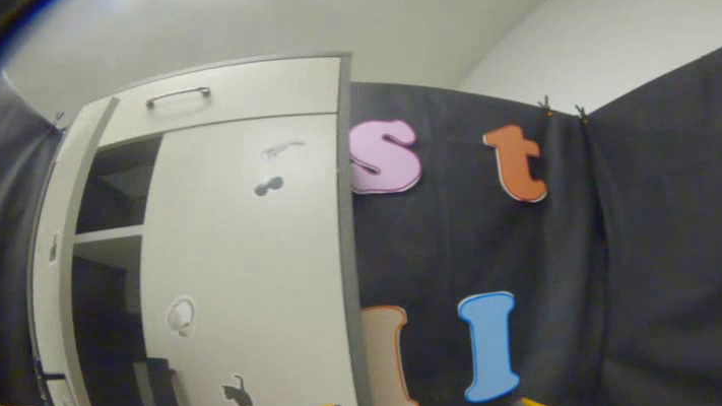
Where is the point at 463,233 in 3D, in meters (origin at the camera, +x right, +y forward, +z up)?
(0.245, 0.748, -0.081)

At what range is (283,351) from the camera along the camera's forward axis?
1.018 feet

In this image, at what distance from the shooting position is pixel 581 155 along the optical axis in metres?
0.866

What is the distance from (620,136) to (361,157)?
78.6cm

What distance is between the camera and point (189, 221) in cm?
36.1

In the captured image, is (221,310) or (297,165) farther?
(297,165)

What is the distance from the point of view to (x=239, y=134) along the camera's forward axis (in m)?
0.419

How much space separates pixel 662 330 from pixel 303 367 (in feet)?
2.712

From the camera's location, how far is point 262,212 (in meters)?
0.373

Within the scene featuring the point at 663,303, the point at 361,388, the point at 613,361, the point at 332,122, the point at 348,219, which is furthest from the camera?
the point at 613,361

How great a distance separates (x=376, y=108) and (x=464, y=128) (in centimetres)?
25.4

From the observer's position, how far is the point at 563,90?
109.3cm

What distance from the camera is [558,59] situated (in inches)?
44.38

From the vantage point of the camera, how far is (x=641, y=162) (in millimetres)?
668

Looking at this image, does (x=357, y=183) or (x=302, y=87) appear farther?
(x=357, y=183)

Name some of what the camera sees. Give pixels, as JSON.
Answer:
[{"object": "shelf", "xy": [106, 245]}]

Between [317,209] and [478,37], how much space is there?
5.908 feet

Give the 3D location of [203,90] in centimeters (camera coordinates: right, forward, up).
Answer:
(-25.8, 45.7, 21.7)
